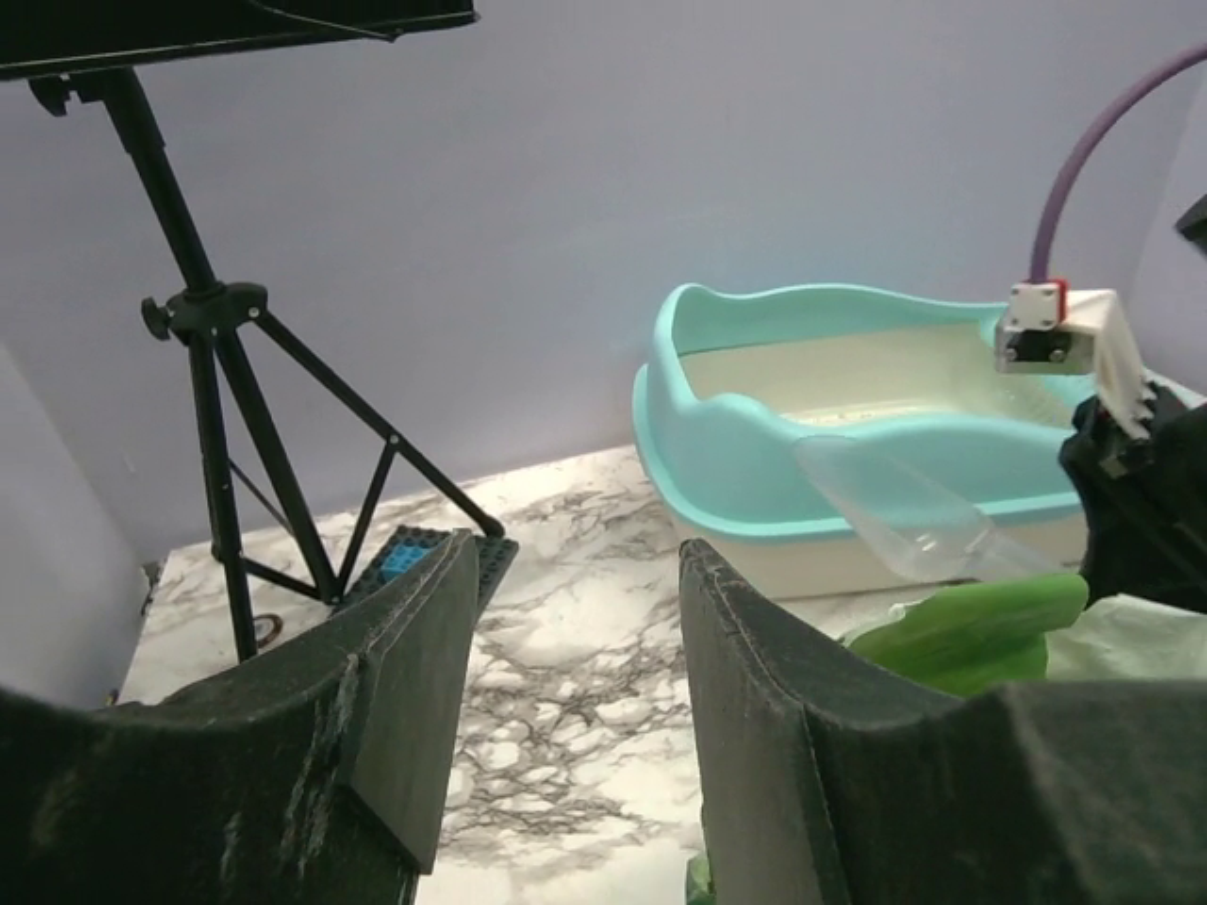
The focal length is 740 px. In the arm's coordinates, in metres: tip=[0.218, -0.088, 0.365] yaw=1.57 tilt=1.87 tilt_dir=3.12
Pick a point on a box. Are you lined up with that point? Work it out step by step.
Box: at (753, 434)
Going straight down, the gripper lands: below the image
Offset right in the image ≈ 0.093 m
Offset up in the image ≈ 0.337 m
Image right, in the arm's axes = (cos(yaw), sin(yaw)) = (cos(1.57), sin(1.57)) = (0.001, 1.000)
Image up, in the arm's axes = (-sin(yaw), cos(yaw)) = (-1.000, 0.001)
Move = offset right × image right + offset up × image up = 0.093 × (0.001, 1.000) + 0.337 × (-1.000, 0.001) = (-0.337, 0.093) m
New position = tip + move = (0.218, -0.088) + (-0.337, 0.093) = (-0.119, 0.005) m
Length of the move = √((-0.337)² + 0.093²) = 0.350 m
Lined up (within 0.02 m)? 0.350 ≥ 0.02, so no
